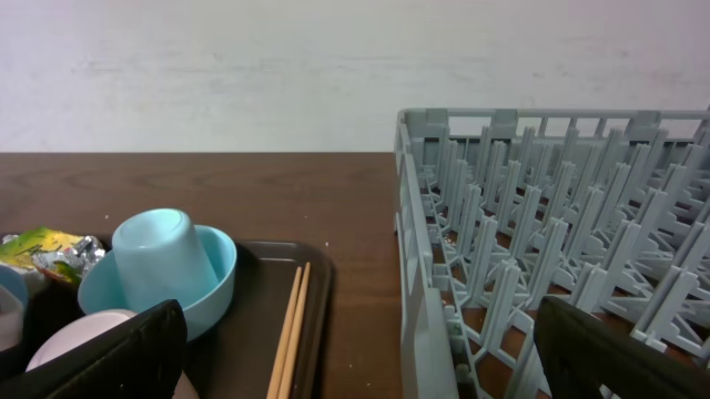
Query: Would nudging the light-blue cup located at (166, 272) a little to the right in the camera's view make the gap between the light-blue cup and the gripper larger or smaller?
Result: smaller
Query: Suppose a camera move to centre the light-blue cup is too large. Which side of centre will the light-blue cup end up on, left or right?
Result: right
